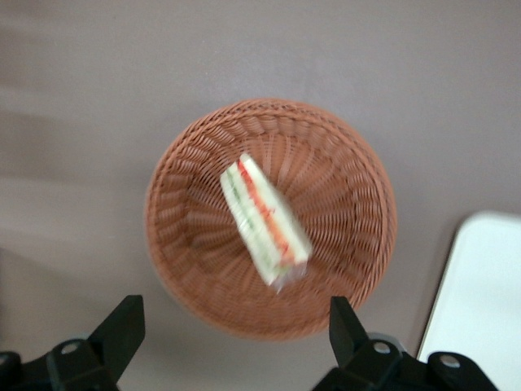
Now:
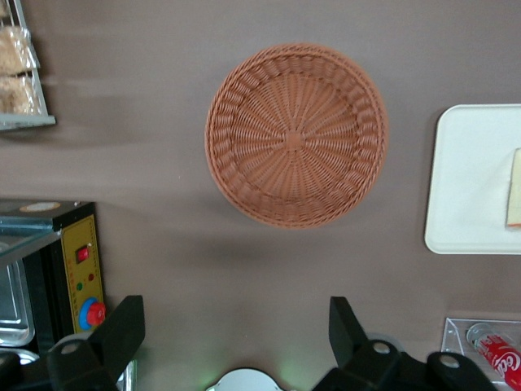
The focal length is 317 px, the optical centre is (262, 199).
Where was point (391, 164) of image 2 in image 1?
[389, 272]
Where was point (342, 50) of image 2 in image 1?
[351, 117]
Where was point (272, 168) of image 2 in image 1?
[234, 249]
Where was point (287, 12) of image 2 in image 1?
[288, 53]
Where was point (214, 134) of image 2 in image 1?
[160, 199]
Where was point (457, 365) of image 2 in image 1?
on the gripper
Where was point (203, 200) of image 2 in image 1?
[137, 271]
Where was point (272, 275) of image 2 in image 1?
[213, 379]
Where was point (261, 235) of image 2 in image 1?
[207, 328]
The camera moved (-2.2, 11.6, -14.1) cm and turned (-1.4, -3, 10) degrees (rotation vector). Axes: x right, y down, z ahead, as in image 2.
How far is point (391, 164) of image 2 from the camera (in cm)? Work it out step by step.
Match in image 1: (389, 272)
Lens distortion: small
Corrected for the turn = (389, 272) rotated by (1.4, 3, -10) degrees = (418, 241)
Parallax in y = 241 - 164 = 77 px
Pixels from centre = 241 - 199 = 42 px
Depth = (focal length * move down - pixels from centre * move ahead) / parallax = (317 * 11.6 - 42 * (-14.1)) / 77 = (3677.2 - (-592.2)) / 77 = 4269.4 / 77 = 55.4 cm
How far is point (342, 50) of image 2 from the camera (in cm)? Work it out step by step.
Match in image 1: (351, 117)
Lens distortion: small
Corrected for the turn = (351, 117) rotated by (1.4, 3, -10) degrees = (353, 91)
Parallax in y = 91 - 50 = 41 px
Pixels from centre = 91 - 199 = -108 px
Depth = (focal length * move down - pixels from centre * move ahead) / parallax = (317 * 11.6 - (-108) * (-14.1)) / 41 = (3677.2 - 1522.8) / 41 = 2154.4 / 41 = 52.5 cm
